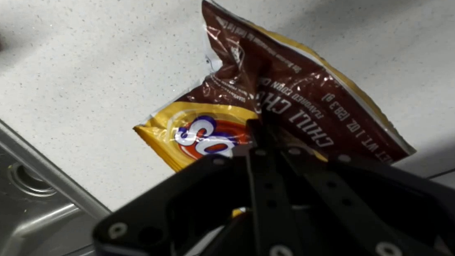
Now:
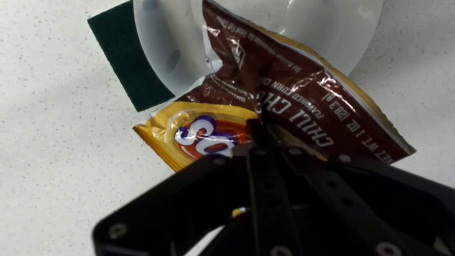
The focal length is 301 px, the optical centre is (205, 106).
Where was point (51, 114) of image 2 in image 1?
[124, 6]
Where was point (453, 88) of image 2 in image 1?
out of view
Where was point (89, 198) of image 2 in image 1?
[172, 93]
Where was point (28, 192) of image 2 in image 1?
[117, 92]
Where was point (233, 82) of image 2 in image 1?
moved
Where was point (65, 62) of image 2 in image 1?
out of view
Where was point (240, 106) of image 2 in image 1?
moved
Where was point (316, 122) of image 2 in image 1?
moved
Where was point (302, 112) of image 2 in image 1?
moved
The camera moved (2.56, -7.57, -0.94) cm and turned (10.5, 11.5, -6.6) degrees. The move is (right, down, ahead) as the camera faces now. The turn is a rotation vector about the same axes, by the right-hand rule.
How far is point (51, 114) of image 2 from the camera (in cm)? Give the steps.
In image 1: (124, 6)
Lens distortion: small
Corrected for the turn = (124, 6) rotated by (-10.5, -11.5, 6.6) degrees = (70, 47)
Parallax in y = 47 - 114 = -67 px
Pixels from centre = 47 - 106 = -59 px
Depth = (focal length · move down - pixels from centre · move ahead) / parallax = (301 · (-7.57) - (-59) · (-0.94)) / (-67) = (-2278.57 - 55.46) / (-67) = -2334.03 / (-67) = 34.8 cm
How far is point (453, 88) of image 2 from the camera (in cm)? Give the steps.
In image 1: out of view, so can't triangulate
Depth by eye ≈ 38.6 cm
